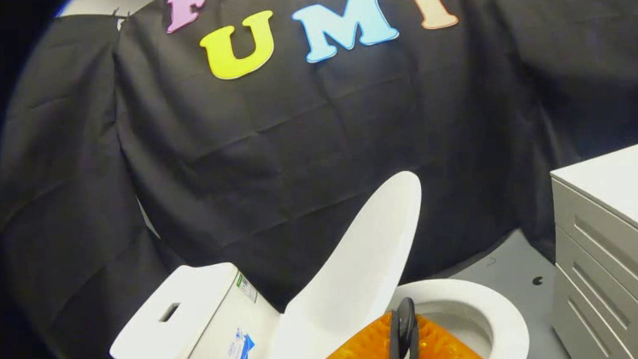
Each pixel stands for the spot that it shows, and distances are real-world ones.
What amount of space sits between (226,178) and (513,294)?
1.15 m

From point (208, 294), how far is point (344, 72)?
0.90 metres

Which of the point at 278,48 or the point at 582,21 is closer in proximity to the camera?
the point at 582,21

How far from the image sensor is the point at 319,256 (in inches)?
42.02

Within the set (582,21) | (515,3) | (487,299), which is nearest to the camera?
(487,299)

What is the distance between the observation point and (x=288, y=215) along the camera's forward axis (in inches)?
41.43

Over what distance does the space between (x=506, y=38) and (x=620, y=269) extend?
3.420 feet

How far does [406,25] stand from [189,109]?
0.94 m

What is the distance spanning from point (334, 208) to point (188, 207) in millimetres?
611

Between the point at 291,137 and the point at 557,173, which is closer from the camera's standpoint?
the point at 557,173

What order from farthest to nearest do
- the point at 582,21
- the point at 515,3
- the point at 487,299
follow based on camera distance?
the point at 515,3
the point at 582,21
the point at 487,299

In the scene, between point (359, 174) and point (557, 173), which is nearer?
point (557, 173)

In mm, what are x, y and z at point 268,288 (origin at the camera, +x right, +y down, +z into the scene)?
(-244, 514, 1108)

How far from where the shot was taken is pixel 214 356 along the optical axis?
30.6cm

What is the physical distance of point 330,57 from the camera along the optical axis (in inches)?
37.92

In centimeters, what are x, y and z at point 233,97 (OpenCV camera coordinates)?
(-35.7, -36.5, 103.6)

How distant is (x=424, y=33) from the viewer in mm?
903

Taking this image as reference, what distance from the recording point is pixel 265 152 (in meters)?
1.03

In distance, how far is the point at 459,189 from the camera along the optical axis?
3.212 feet

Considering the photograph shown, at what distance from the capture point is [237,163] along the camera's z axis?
1050 millimetres

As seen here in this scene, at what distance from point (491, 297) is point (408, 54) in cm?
96.6

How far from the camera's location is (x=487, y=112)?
932mm

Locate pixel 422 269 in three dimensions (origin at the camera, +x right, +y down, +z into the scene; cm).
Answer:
(41.5, 43.6, 105.5)
